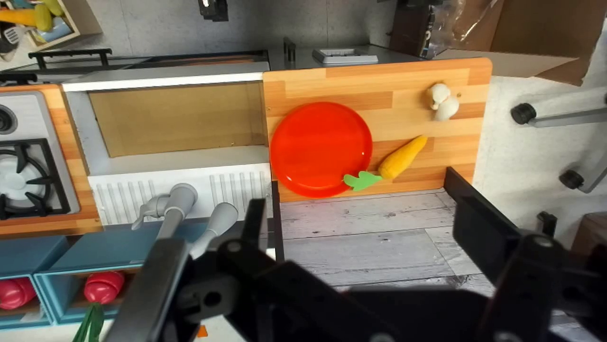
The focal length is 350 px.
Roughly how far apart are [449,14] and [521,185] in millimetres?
763

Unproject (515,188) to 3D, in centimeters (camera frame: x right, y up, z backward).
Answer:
(83.6, -6.5, -137.4)

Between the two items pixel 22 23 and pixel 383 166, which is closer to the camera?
pixel 383 166

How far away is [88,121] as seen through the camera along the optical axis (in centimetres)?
64.0

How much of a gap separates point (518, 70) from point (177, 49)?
0.979 meters

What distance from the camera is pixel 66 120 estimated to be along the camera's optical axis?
1.966 feet

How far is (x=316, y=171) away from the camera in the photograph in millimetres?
654

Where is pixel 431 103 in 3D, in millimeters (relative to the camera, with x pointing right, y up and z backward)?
(224, 120, -608)

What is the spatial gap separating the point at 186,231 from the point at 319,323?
0.608m

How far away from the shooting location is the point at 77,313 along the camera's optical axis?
0.674 metres

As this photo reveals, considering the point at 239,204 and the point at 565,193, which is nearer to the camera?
the point at 239,204

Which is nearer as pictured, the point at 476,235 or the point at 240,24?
the point at 476,235

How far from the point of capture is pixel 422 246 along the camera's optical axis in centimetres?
56.5

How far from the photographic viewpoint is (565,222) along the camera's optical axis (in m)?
1.459

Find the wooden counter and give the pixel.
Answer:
[350,80]

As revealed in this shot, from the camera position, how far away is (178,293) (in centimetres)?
9.2

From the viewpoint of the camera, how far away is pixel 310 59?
2.488ft

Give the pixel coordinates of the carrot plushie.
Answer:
(403, 157)

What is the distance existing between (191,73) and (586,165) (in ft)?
4.907

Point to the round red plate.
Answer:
(319, 150)
